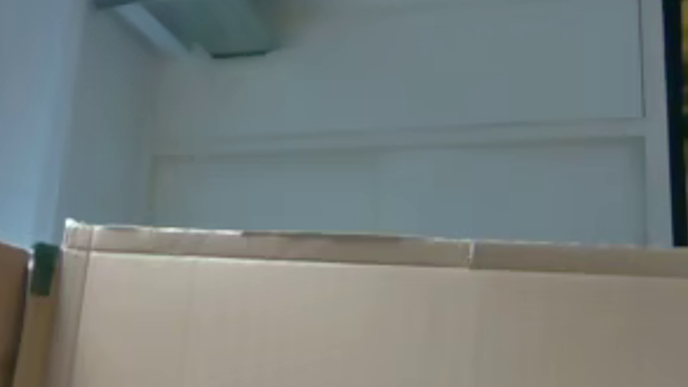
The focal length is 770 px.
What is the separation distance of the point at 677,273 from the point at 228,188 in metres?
1.791

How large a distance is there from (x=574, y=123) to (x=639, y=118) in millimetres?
181

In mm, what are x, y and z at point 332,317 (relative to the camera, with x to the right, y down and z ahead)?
(-13, 144, 870)

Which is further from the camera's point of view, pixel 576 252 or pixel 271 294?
pixel 271 294

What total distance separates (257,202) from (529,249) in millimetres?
1632

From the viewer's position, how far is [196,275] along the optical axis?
92.3 cm

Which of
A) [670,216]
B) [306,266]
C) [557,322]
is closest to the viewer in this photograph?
[557,322]

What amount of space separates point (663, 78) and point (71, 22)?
1687 mm

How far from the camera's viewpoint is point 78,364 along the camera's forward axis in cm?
92.7

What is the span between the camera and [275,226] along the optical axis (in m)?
2.362

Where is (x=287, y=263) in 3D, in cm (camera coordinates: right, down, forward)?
(-6.6, 8.4, 90.0)

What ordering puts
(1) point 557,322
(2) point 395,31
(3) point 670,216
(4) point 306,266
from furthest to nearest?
(2) point 395,31 > (3) point 670,216 > (4) point 306,266 > (1) point 557,322

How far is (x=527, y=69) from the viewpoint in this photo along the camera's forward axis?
228.2 centimetres

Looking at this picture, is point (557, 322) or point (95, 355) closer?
point (557, 322)

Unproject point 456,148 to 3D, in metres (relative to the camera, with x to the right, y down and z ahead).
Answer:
(0.337, -0.130, 2.278)

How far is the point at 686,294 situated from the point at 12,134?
6.257 ft

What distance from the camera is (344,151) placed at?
236.6 centimetres

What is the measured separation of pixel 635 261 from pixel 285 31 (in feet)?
6.181

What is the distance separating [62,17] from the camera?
2.217m

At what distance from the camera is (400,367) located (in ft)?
2.748

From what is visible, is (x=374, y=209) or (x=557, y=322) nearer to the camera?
(x=557, y=322)

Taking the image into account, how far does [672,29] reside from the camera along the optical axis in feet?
7.408

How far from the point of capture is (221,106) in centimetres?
251.3
